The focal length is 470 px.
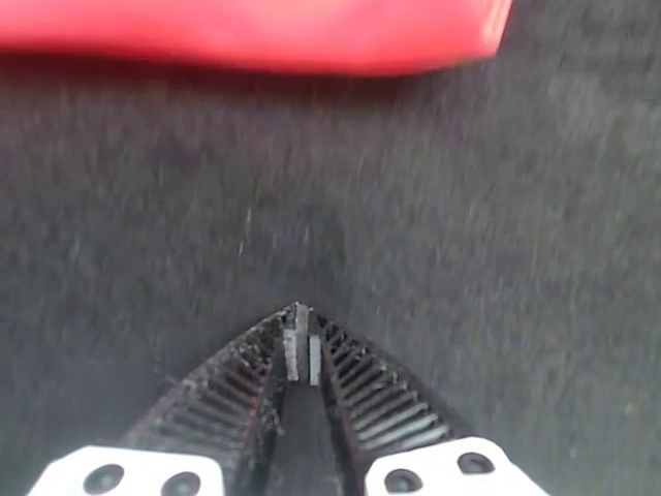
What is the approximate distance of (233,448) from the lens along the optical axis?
0.264 ft

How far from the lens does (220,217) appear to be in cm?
11.9

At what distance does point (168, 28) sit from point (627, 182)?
0.371ft

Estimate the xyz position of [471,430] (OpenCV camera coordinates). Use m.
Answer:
(0.026, 0.034, 0.083)

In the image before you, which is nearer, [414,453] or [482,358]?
[414,453]

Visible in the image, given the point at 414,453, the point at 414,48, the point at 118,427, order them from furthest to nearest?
the point at 118,427 → the point at 414,48 → the point at 414,453

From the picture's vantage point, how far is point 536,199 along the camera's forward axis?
4.62 inches

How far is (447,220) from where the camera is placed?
0.12 metres

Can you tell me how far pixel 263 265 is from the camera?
0.397 ft

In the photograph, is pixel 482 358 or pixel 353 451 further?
pixel 482 358

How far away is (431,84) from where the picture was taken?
4.49 inches

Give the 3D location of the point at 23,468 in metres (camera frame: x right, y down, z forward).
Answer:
(-0.086, 0.065, 0.134)

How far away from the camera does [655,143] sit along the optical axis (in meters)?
0.11

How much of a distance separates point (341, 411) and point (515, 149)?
0.07 m

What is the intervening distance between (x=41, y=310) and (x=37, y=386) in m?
0.02

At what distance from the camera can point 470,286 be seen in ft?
0.40

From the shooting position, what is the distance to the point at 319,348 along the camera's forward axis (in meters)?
0.11

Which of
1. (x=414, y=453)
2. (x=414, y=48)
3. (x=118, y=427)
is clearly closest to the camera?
(x=414, y=453)

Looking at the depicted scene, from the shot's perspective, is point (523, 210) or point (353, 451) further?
point (523, 210)

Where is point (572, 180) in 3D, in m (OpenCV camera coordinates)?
(0.061, -0.015, 0.116)

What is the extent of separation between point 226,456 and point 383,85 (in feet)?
0.29

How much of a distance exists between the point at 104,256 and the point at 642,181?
13.7cm

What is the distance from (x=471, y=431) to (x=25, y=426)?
0.12 meters
